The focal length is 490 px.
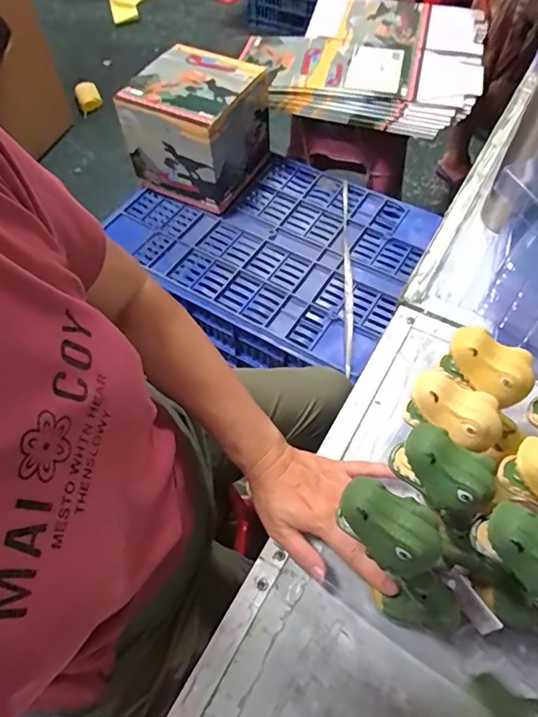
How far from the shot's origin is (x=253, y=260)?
39.53 inches

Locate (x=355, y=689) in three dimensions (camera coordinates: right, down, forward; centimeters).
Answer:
(7.5, 28.6, 42.7)

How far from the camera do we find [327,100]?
1.045 m

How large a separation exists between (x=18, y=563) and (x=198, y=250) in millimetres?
828

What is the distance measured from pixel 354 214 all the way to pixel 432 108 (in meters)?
0.262

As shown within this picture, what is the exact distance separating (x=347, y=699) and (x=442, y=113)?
40.66 inches

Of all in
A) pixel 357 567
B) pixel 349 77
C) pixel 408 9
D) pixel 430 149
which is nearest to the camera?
pixel 357 567

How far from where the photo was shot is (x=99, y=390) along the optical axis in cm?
31.2

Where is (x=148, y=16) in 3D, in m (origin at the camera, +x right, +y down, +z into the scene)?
(-0.529, -1.499, 2.165)

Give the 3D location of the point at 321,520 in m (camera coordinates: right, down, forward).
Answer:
(0.049, 0.151, 0.461)

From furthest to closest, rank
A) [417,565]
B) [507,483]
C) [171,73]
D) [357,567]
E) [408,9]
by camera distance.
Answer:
[408,9]
[171,73]
[357,567]
[507,483]
[417,565]

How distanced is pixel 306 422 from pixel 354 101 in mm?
729

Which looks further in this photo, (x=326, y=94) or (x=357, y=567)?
(x=326, y=94)

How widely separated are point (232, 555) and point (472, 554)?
298mm

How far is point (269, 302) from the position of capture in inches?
37.39

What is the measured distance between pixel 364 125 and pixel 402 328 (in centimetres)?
63.7

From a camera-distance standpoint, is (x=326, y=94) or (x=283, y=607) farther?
(x=326, y=94)

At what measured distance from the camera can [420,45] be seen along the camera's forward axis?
112.7 centimetres

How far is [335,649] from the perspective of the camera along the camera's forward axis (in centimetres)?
44.4

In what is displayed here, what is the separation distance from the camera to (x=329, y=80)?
3.570 feet

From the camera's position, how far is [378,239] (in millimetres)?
1031

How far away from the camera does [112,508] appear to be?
0.326 meters
